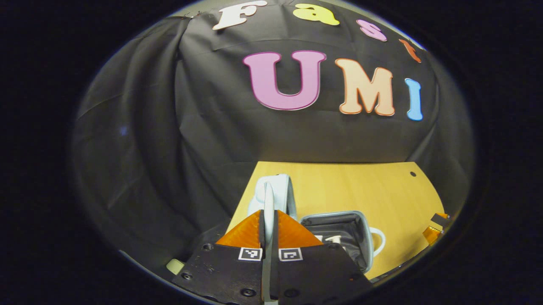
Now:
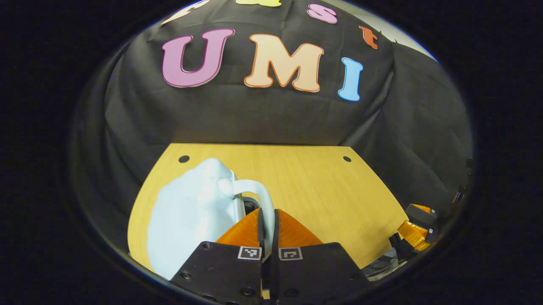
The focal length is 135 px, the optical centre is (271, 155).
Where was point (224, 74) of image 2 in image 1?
[320, 99]
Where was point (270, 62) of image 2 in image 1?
[357, 89]
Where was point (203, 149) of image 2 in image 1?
[295, 168]
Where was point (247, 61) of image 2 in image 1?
[338, 87]
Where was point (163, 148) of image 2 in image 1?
[253, 166]
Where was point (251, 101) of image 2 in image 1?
[343, 126]
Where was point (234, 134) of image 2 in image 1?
[325, 154]
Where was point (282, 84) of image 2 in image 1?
[368, 110]
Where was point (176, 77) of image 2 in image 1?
[271, 98]
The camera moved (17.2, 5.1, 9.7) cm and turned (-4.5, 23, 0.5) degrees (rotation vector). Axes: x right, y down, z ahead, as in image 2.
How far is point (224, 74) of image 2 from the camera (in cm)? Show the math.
Match in image 1: (320, 99)
Lens distortion: too large to triangulate
Depth ≈ 40.3 cm
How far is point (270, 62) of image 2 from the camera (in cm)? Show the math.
Match in image 1: (357, 89)
Lens distortion: too large to triangulate
Depth ≈ 39.9 cm
